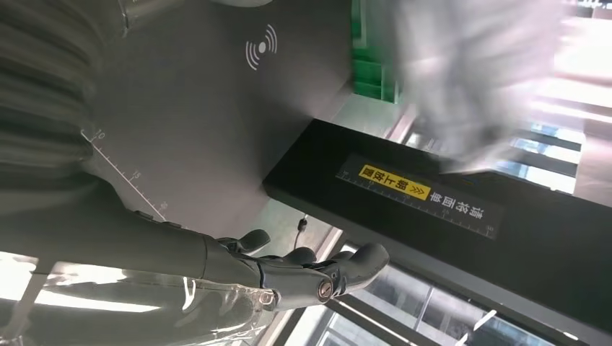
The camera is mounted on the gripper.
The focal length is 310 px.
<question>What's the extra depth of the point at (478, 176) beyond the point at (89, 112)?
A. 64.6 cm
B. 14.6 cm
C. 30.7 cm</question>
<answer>B.</answer>
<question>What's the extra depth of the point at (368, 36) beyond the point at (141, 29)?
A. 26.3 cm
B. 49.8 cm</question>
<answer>A.</answer>
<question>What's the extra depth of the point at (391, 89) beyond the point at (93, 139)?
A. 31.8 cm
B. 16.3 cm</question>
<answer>A.</answer>
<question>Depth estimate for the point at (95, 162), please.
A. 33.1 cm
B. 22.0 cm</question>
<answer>B.</answer>
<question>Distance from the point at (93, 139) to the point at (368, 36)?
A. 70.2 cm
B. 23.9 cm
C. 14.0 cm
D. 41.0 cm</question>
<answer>D.</answer>
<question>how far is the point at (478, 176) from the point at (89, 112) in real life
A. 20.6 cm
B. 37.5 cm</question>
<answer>B.</answer>
